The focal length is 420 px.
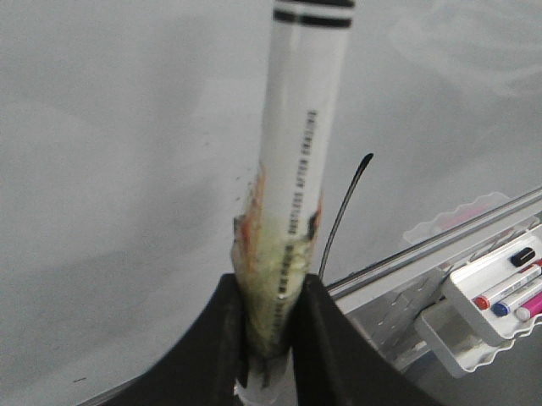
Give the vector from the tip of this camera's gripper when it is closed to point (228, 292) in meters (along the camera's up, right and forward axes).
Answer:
(0.008, -0.010, -0.017)

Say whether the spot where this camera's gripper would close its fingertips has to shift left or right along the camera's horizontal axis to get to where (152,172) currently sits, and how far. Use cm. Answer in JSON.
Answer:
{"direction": "left", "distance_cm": 3.8}

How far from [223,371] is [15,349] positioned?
0.420 ft

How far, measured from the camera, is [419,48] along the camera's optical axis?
6.58 inches

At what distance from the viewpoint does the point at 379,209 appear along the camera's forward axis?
9.76 inches

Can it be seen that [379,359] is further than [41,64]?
No

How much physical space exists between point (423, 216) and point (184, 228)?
195 mm

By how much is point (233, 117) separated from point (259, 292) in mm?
62

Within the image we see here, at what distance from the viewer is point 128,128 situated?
0.394ft

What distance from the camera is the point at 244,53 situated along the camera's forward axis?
0.124 metres

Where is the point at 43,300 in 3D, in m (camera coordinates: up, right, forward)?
(-0.040, -0.080, 0.148)

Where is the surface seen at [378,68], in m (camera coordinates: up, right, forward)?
(0.045, 0.041, 0.162)

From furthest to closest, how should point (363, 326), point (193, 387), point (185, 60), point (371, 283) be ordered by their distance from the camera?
point (363, 326) > point (371, 283) > point (185, 60) > point (193, 387)

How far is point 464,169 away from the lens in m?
0.277

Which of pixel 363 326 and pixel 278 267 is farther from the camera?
pixel 363 326

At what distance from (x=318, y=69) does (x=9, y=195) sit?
91mm

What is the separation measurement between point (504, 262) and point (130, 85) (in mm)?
546

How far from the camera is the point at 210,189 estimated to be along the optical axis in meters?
0.155

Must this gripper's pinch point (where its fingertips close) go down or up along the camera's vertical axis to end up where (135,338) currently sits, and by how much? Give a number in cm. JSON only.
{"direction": "down", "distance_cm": 3.8}

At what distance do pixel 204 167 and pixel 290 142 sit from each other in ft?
0.221

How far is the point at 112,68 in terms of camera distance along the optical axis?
0.348ft

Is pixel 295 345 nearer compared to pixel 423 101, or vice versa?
pixel 295 345

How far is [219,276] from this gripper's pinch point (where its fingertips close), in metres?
0.087

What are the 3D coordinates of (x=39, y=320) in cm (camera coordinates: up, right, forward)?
(-4.9, -8.4, 15.3)

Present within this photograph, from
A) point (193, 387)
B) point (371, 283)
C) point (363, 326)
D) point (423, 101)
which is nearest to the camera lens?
point (193, 387)

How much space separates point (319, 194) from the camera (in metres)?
0.094

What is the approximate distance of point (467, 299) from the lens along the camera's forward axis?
1.525 ft
